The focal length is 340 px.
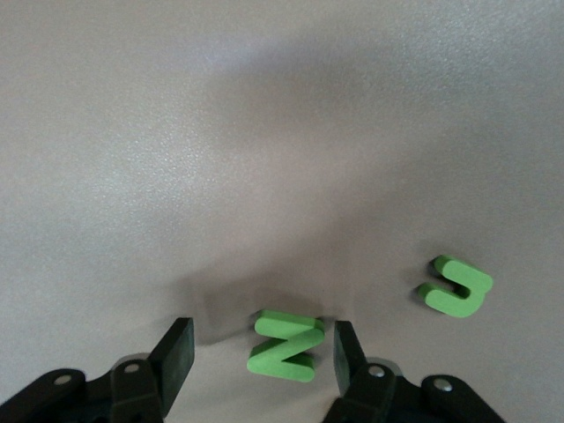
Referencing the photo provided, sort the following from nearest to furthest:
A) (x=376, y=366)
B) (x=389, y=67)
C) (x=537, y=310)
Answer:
(x=376, y=366) < (x=389, y=67) < (x=537, y=310)

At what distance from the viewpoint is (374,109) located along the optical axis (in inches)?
5.41

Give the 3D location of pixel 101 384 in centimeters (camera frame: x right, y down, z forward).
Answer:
(-6.0, 5.5, 11.0)

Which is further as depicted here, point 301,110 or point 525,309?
point 525,309

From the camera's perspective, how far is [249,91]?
13.6 centimetres

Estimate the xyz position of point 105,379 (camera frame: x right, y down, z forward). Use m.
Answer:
(-0.060, 0.055, 0.113)

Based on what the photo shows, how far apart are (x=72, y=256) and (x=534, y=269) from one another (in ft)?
0.685

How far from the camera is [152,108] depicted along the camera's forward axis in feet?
0.452

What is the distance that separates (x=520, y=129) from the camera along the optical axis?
0.139 metres

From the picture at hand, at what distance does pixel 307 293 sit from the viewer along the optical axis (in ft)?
0.514

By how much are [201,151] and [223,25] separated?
0.049 meters

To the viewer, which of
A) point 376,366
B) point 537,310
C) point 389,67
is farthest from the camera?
point 537,310

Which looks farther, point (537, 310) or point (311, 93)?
point (537, 310)

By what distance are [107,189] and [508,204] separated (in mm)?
172

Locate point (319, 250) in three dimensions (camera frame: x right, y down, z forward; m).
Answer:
(0.015, 0.016, 0.152)

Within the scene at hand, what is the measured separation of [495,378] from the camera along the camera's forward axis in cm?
16.6

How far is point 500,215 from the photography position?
14.7cm

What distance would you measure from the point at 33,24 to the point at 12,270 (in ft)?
0.346

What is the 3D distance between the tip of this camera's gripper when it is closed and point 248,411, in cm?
3.9

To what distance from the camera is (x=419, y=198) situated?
14.6 centimetres

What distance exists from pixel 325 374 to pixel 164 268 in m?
0.093

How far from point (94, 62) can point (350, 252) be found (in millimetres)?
131

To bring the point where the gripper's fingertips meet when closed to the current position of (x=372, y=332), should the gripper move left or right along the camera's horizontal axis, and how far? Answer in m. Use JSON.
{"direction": "right", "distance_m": 0.052}

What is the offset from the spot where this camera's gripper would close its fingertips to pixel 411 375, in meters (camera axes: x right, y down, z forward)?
(0.072, 0.017, 0.002)

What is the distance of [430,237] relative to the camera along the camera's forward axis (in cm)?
15.0

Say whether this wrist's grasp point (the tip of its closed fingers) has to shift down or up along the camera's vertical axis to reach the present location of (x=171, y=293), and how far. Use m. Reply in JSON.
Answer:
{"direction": "up", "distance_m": 0.026}
